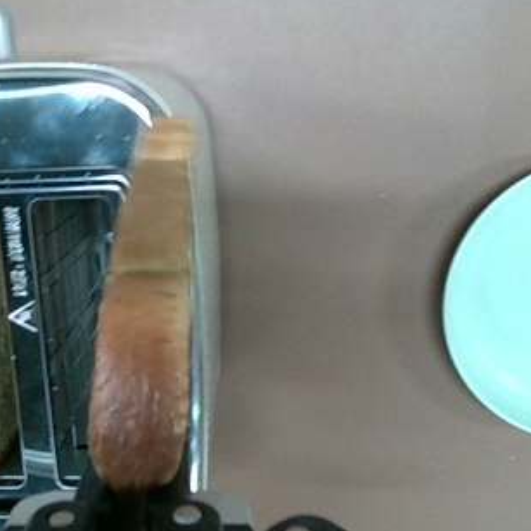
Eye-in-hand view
**Question:** Quick check: width of the slice?
**Answer:** Around 0.018m.

**Question:** Depth reading at the slice?
**Answer:** Around 0.126m.

